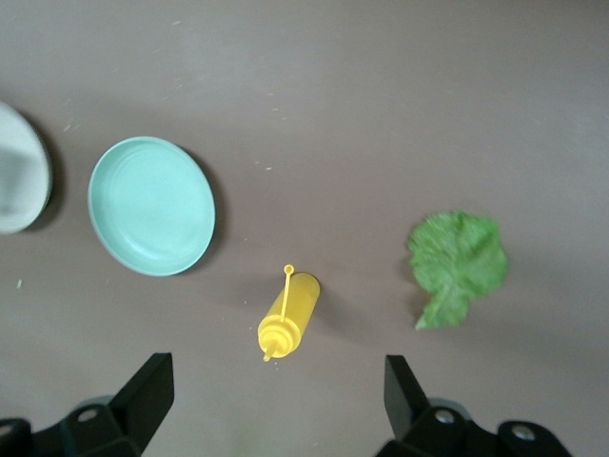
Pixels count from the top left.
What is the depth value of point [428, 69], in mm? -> The depth is 432 mm.
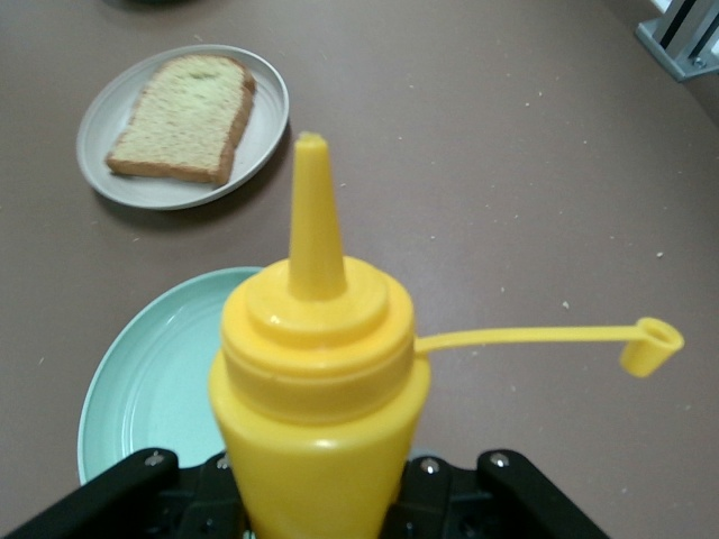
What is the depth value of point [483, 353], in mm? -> The depth is 312 mm.
